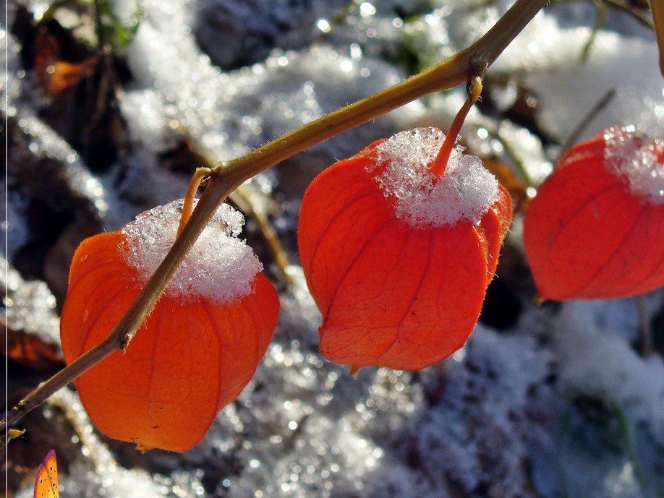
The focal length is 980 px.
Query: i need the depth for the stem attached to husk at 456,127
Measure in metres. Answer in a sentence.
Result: Along the camera's viewing axis, the stem attached to husk at 456,127 is 0.187 metres out.
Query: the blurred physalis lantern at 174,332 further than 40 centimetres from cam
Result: nope
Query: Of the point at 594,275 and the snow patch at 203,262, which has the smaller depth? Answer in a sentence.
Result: Measured from the camera, the closer of the point at 594,275 and the snow patch at 203,262 is the snow patch at 203,262.
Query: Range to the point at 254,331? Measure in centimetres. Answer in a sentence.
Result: The range from the camera to the point at 254,331 is 20.5 centimetres.
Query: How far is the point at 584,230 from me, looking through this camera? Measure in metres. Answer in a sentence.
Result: From where the picture was taken, the point at 584,230 is about 0.242 metres away.
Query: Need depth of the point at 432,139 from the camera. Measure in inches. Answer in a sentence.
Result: Measured from the camera, the point at 432,139 is 8.3 inches away.
